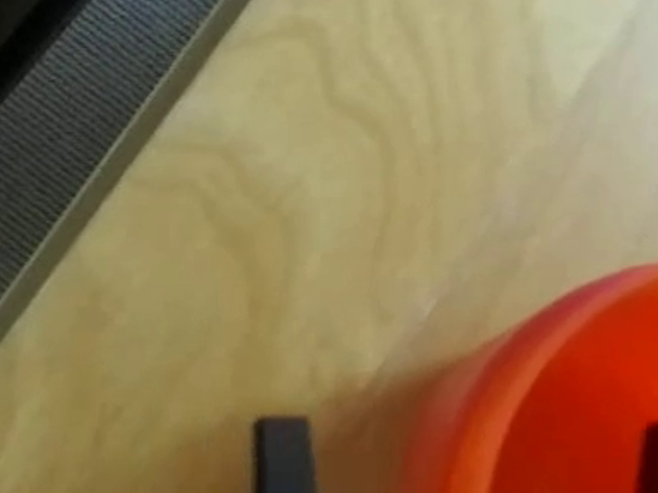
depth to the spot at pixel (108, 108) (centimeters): 100.5
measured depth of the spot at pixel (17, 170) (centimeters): 99.4
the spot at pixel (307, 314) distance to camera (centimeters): 25.9
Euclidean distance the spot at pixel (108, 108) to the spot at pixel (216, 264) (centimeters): 77.1
